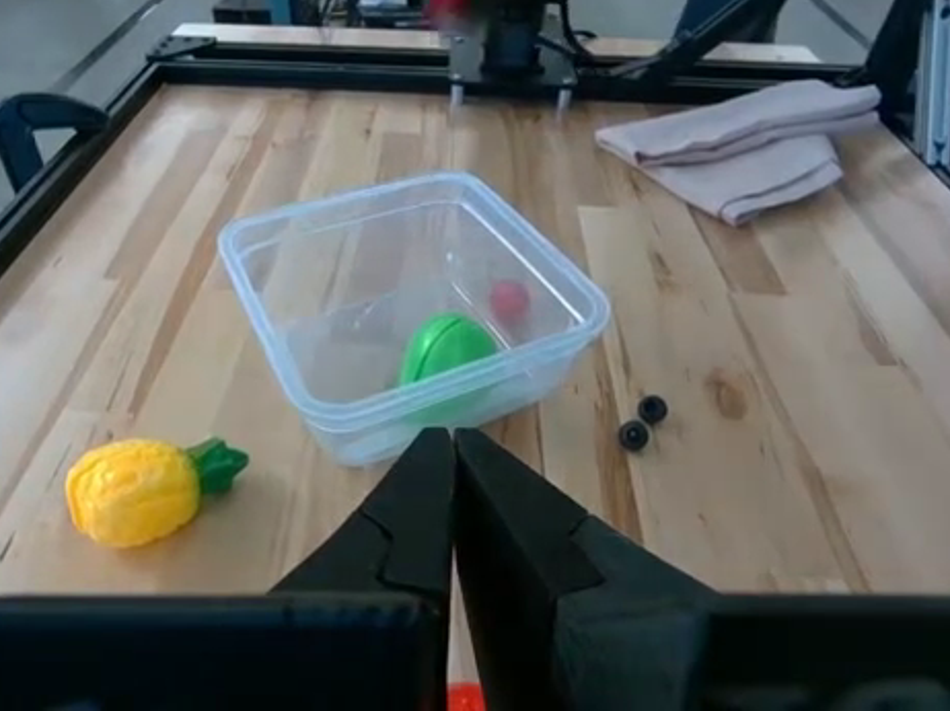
Ignoring sideways offset, the yellow pineapple is ahead of the fingertips along the tool axis by 154 millimeters.
To line the gripper up with the yellow pineapple, it needs to move 125 millimeters to the left.
To line the gripper up with the yellow pineapple in its own frame, it must move 102 millimeters down.
